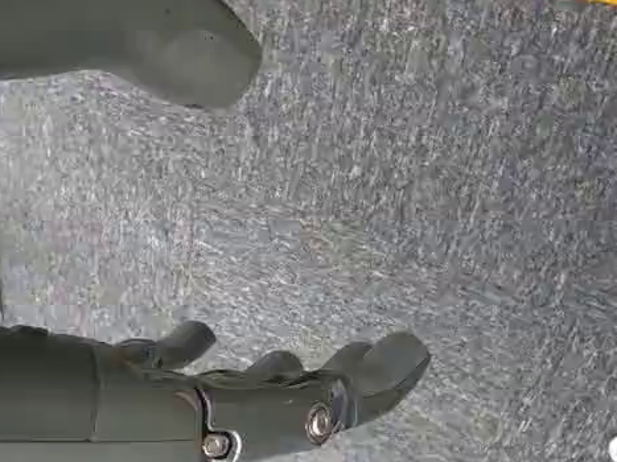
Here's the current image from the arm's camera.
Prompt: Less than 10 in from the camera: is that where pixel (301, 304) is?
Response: No

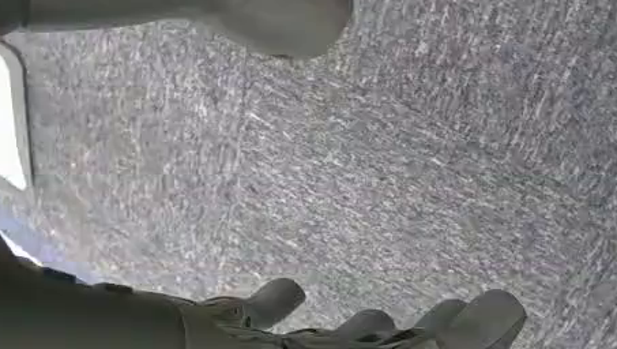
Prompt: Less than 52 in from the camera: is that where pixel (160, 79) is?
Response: Yes

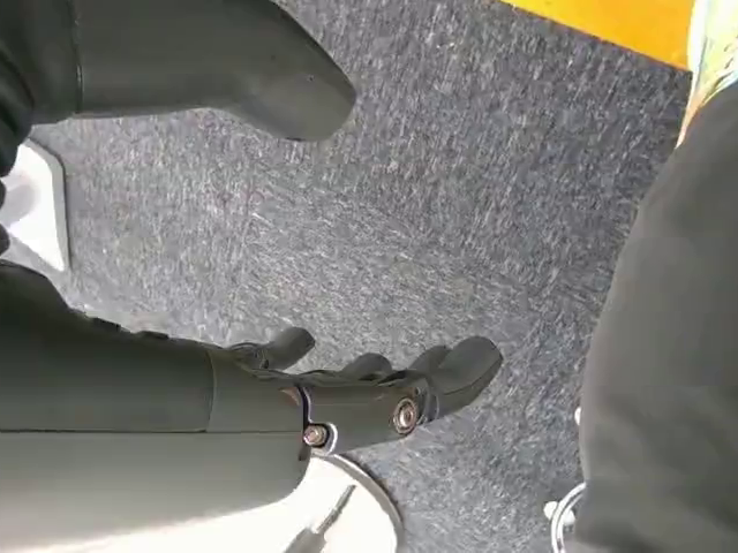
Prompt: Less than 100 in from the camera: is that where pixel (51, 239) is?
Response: Yes

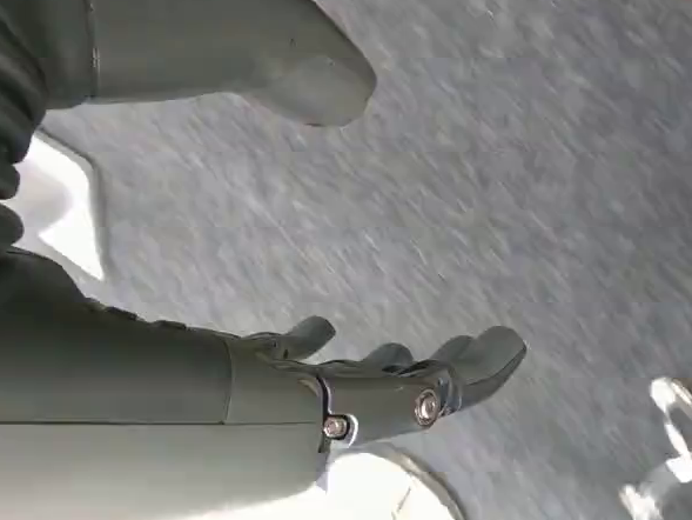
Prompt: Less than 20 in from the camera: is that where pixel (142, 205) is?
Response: No

